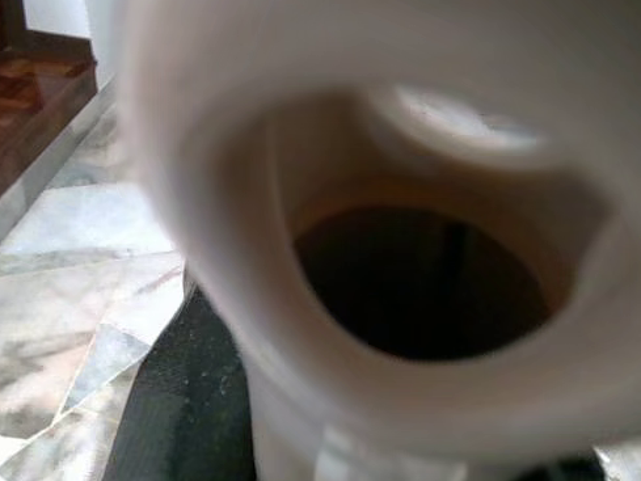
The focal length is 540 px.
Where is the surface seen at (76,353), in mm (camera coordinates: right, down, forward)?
(-445, 206, 948)

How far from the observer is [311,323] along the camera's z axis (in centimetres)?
5.4

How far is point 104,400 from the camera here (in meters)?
0.893

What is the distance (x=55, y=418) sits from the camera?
85.5 cm

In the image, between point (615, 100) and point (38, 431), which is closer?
point (615, 100)

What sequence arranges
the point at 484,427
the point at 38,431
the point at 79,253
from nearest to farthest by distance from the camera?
the point at 484,427, the point at 38,431, the point at 79,253

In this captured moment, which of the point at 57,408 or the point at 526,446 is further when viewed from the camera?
the point at 57,408

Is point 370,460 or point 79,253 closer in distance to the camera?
point 370,460

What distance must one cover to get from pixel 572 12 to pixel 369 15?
0.019m

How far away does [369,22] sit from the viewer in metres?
0.052

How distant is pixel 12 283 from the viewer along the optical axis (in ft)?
3.419

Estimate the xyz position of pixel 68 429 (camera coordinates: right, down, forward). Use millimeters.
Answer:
(-409, 307, 847)

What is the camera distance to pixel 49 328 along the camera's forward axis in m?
0.978

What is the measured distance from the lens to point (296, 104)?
0.056 m

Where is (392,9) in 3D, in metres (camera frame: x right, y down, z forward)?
(0.007, -0.023, 0.051)

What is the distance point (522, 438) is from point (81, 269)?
1.177 meters

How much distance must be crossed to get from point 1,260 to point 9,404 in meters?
0.362

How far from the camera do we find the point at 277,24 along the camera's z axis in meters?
0.053

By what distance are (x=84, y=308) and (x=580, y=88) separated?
3.613 feet

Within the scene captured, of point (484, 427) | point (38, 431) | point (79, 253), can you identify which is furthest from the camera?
point (79, 253)

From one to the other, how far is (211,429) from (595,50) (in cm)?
5.4

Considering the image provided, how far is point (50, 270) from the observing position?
108.5 cm
